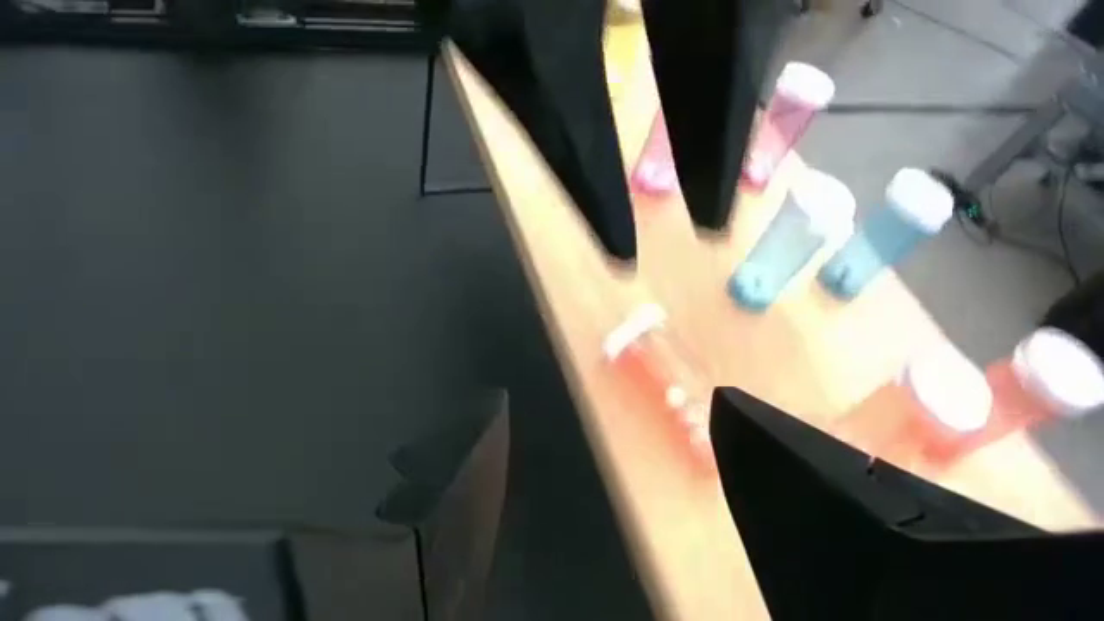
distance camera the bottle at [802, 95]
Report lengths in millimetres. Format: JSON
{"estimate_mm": 274}
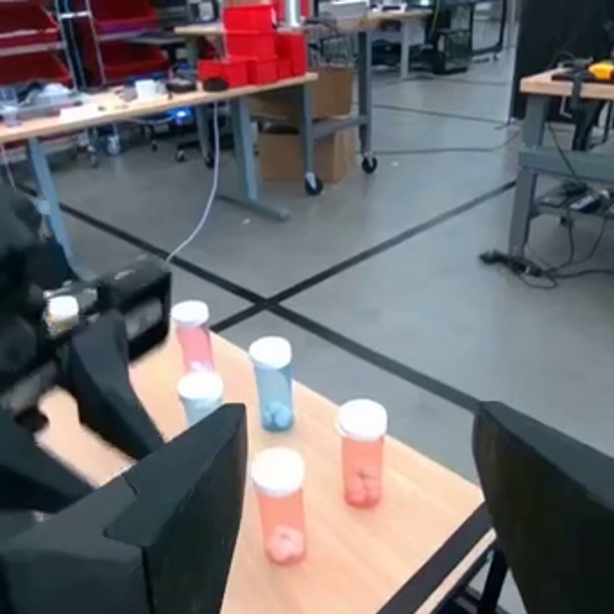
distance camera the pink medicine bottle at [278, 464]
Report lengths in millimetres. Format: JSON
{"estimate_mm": 282}
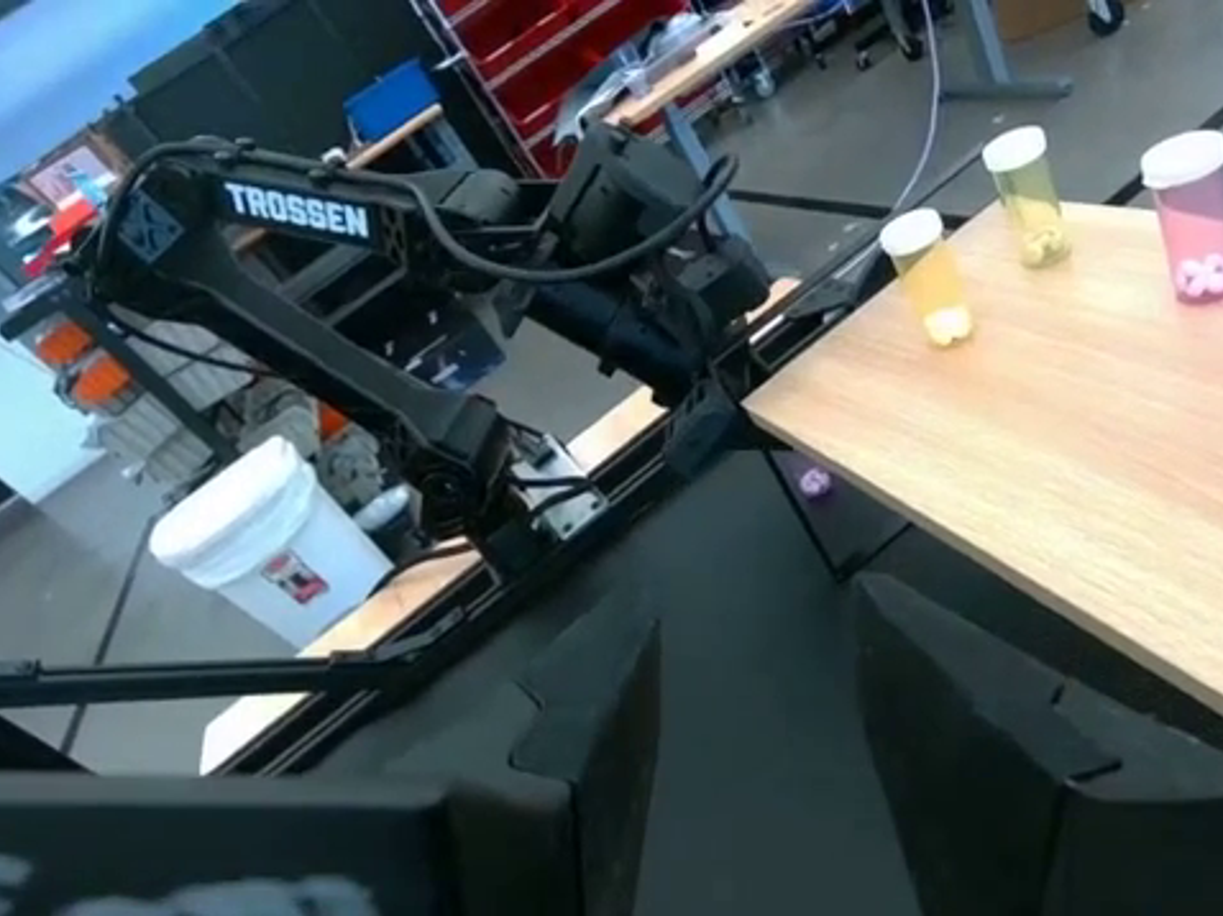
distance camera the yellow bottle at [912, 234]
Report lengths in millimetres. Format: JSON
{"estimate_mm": 372}
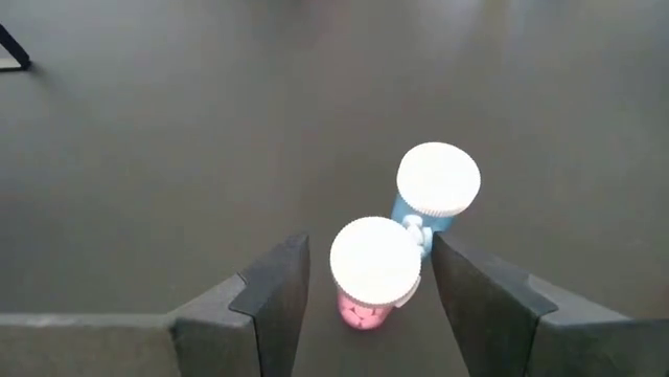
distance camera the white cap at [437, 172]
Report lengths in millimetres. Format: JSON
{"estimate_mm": 113}
